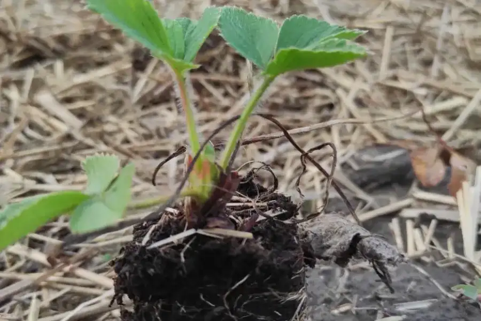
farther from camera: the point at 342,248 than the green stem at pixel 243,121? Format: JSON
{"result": true}
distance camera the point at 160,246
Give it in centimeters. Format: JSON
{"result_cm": 27.7}
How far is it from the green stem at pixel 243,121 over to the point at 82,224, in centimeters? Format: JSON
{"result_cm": 7.5}
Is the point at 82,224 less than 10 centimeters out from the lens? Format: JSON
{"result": false}
